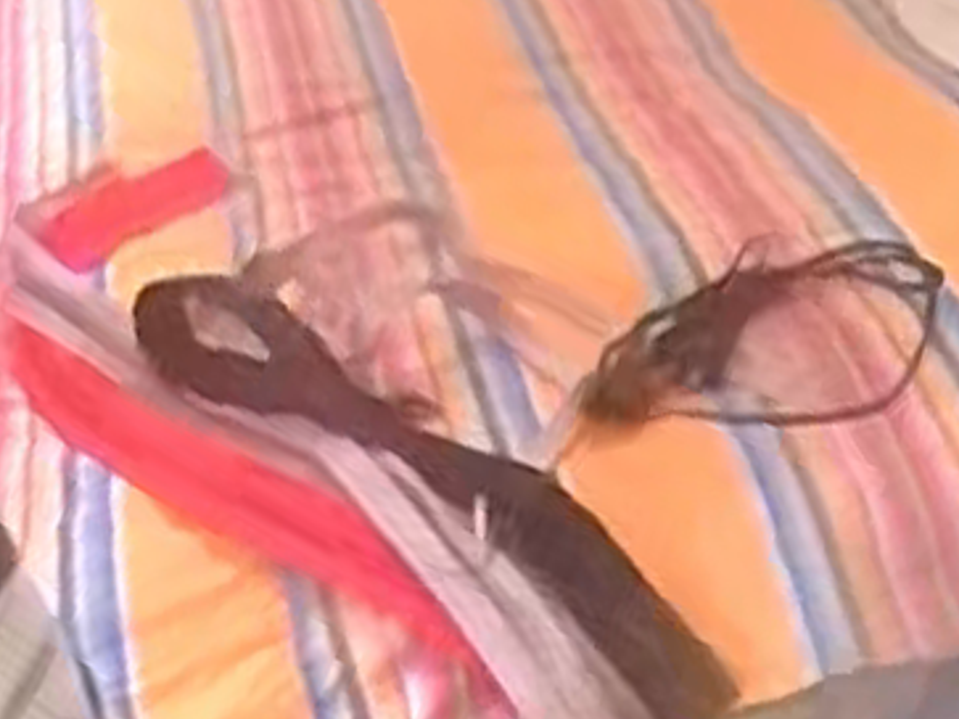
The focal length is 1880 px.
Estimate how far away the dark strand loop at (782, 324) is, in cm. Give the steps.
Opposite edges: (605, 344), (933, 337)
Actual size ≈ 13.5 cm
Apparent size = √((933 − 605)² + (344 − 337)²) = 328 px
Depth = focal length × actual size ÷ apparent size = 1880 × 13.5 ÷ 328 = 77.4 cm
